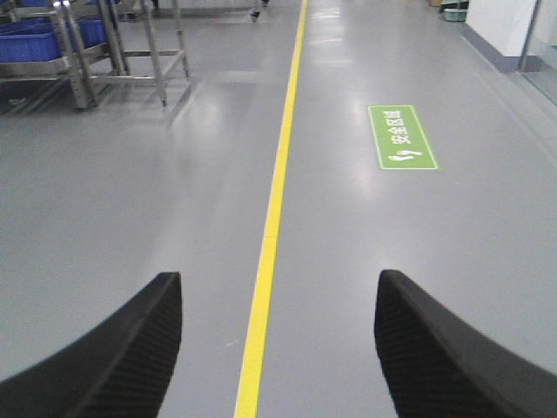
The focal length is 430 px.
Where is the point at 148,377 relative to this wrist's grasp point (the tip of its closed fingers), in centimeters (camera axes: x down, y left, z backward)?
(0.9, 2.7, 2.9)

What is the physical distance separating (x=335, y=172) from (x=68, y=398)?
208.8 centimetres

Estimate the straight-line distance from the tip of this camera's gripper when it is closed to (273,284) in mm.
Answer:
1424

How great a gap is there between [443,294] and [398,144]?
91.3cm

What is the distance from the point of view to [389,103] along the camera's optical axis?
2609mm

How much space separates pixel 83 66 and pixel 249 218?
177.1 centimetres

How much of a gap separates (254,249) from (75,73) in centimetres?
191.0

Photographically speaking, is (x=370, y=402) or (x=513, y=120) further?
(x=513, y=120)

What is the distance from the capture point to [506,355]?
3.00 inches

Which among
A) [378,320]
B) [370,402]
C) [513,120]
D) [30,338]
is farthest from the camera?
[513,120]

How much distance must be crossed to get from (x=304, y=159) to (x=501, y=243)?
995 millimetres

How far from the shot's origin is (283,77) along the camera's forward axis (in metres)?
3.308

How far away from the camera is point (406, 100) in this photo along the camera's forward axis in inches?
103.87

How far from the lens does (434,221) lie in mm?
1772

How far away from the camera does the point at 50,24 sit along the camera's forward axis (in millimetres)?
2853

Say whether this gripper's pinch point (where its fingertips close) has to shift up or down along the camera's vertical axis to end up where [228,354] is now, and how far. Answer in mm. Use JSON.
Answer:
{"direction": "down", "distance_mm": 447}

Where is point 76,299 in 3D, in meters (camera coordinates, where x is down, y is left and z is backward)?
(0.361, 0.698, -1.498)

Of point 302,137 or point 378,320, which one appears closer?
point 378,320

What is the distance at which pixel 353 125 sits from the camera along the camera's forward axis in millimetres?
2547

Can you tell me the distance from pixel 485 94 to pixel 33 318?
8.630 feet

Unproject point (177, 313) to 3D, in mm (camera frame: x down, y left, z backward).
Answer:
(31, 26, -114)

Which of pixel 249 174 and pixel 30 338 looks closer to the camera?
pixel 30 338

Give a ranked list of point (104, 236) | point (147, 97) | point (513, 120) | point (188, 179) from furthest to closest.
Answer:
point (147, 97), point (513, 120), point (188, 179), point (104, 236)

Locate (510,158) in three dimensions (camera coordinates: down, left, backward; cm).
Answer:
(-16.9, -109.1, -204.1)

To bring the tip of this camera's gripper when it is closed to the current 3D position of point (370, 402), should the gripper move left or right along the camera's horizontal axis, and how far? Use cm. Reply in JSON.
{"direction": "right", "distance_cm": 24.3}

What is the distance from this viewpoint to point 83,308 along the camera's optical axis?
1.463 metres

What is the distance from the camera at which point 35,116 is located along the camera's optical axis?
2891 mm
